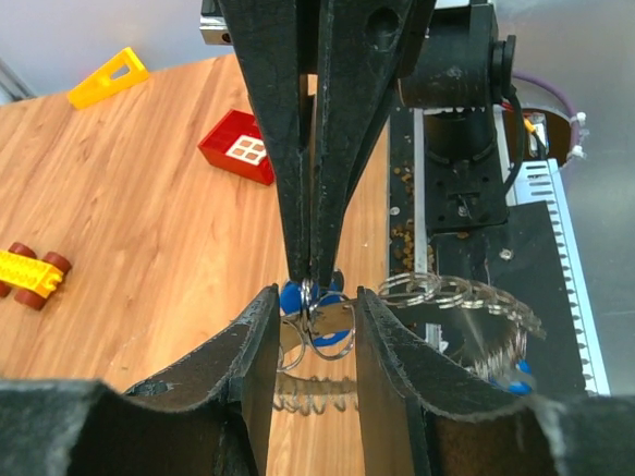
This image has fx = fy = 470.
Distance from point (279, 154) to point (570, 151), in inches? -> 15.2in.
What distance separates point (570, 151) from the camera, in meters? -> 0.426m.
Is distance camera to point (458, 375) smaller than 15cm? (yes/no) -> Yes.
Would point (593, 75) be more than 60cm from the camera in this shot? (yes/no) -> No.
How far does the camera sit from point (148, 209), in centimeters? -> 54.8cm.
